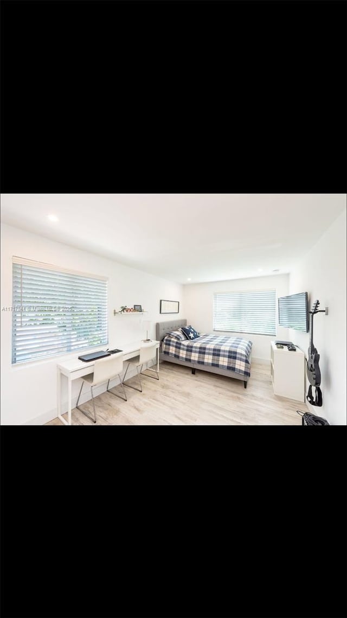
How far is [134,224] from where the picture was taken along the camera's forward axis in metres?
1.65

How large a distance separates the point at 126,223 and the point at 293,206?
1444 millimetres

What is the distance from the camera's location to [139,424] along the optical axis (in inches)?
76.9

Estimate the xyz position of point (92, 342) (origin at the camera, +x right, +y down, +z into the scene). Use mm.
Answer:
(-1270, 530, 2676)

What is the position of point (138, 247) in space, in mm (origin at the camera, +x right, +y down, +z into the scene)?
(-469, -829, 2273)

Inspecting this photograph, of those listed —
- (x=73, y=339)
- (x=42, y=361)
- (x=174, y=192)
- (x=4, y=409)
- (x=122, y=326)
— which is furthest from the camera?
(x=122, y=326)

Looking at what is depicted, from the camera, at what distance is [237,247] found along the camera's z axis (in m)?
2.31

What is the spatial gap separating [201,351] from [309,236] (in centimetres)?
250

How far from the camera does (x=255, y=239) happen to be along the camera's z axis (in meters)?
2.04

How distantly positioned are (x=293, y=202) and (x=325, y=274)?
38.6 inches

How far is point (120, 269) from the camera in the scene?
3094mm

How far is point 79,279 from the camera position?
2439 mm

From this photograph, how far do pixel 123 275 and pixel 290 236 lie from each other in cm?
259

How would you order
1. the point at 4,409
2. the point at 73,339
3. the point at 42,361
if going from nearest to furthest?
1. the point at 4,409
2. the point at 42,361
3. the point at 73,339

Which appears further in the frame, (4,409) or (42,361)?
(42,361)

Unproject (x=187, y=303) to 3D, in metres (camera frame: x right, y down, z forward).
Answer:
(0.45, -0.17, 5.28)

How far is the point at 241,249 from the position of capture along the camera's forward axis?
2.40 meters

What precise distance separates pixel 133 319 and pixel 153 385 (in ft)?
4.31

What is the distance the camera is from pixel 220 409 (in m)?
2.27

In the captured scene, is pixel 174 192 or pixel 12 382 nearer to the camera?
pixel 174 192

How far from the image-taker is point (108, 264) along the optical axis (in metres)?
2.83

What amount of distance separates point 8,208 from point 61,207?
0.48 metres

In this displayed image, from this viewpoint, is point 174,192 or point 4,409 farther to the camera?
point 4,409
